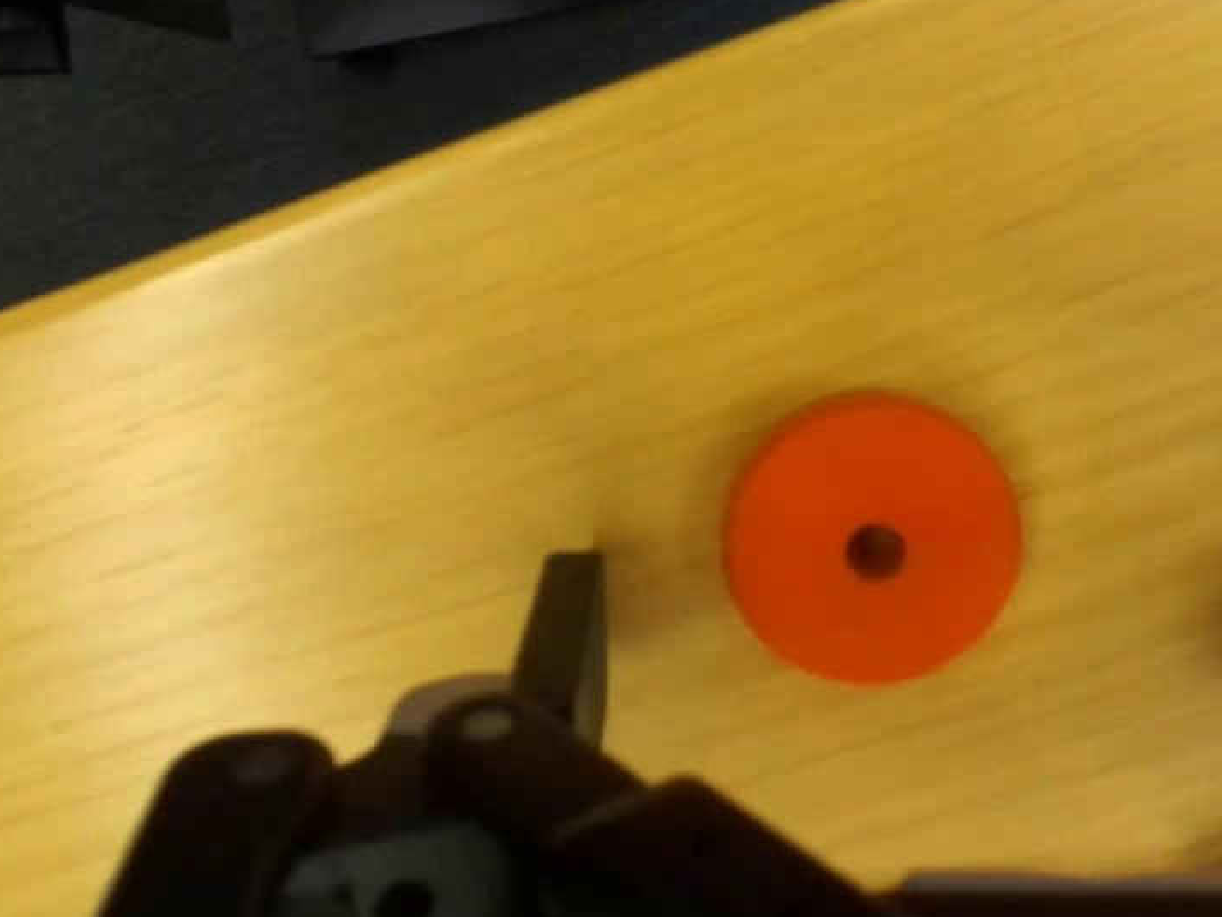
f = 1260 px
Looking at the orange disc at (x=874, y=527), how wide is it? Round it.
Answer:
About 0.04m.
